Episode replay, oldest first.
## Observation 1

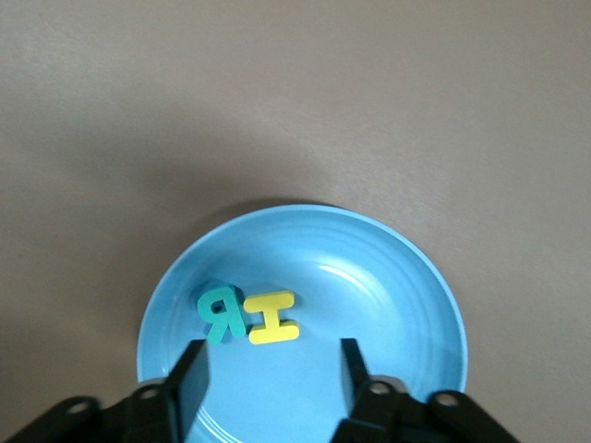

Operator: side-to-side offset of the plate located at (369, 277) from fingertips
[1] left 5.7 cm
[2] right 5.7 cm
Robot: [2]
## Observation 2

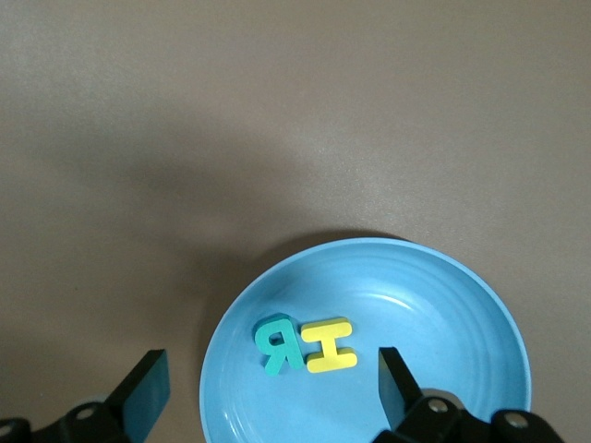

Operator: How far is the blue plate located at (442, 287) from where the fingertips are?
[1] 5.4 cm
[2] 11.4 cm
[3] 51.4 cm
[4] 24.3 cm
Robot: [2]
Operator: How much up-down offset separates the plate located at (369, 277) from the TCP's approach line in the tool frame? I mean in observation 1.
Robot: up 1.9 cm
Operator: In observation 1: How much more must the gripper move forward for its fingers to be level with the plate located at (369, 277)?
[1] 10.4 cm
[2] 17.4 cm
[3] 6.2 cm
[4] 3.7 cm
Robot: [3]
